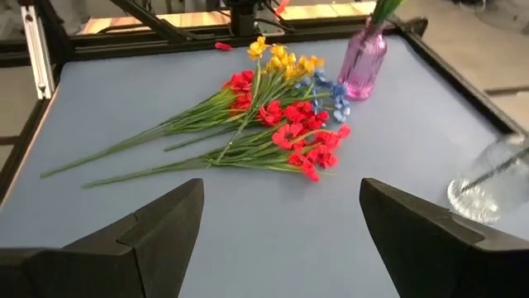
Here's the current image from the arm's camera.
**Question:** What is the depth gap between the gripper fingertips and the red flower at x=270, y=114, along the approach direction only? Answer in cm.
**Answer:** Something like 28.8 cm.

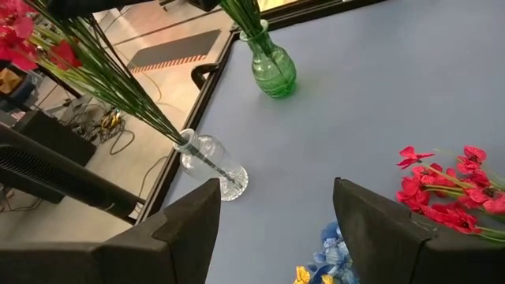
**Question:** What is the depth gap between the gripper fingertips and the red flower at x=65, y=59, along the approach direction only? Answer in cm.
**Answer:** Something like 13.3 cm.

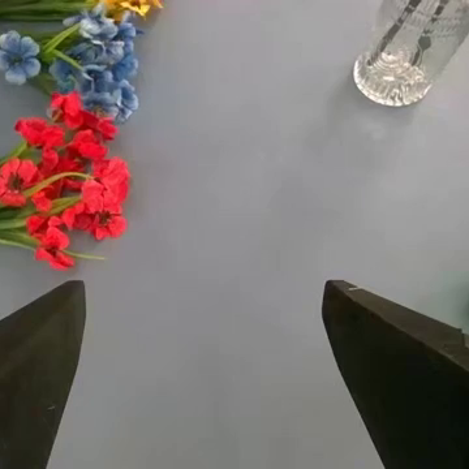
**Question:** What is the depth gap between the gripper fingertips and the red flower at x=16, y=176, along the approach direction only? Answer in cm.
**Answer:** Something like 19.6 cm.

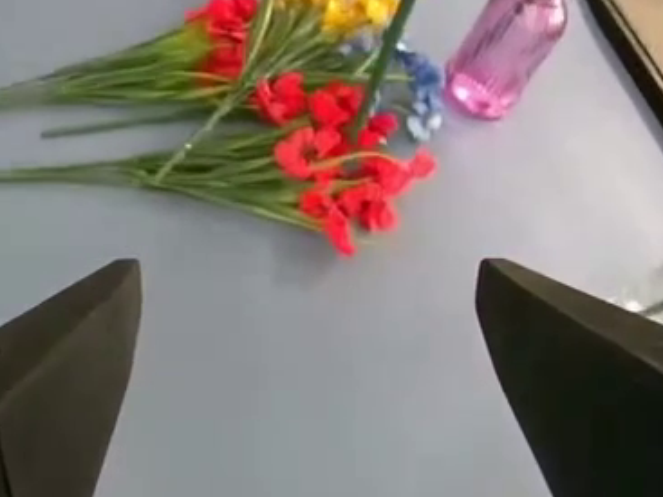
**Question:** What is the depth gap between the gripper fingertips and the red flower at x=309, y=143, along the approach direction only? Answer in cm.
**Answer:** Something like 27.5 cm.

